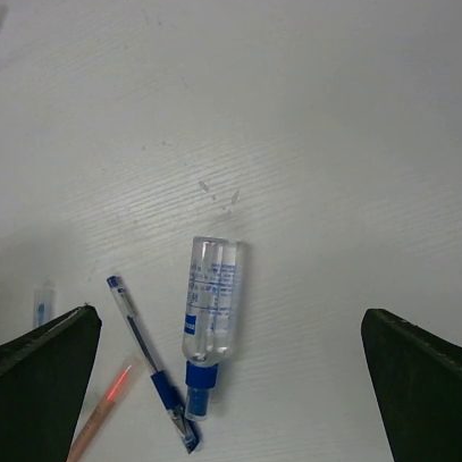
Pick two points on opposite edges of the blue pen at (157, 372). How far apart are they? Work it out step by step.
Actual size ~ 14.7 cm
Edges: (110, 277), (195, 447)
Size in pixels = sqrt((195 - 110)**2 + (447 - 277)**2) = 190 px
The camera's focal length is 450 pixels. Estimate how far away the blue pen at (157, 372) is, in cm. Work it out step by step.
Distance = focal length * actual size / size in pixels = 450 * 14.7 / 190 = 34.8 cm
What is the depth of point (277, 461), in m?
0.321
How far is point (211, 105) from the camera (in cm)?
33.4
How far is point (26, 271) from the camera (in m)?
0.390
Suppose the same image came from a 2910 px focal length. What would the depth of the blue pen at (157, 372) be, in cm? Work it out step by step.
Distance = focal length * actual size / size in pixels = 2910 * 14.7 / 190 = 225.1 cm
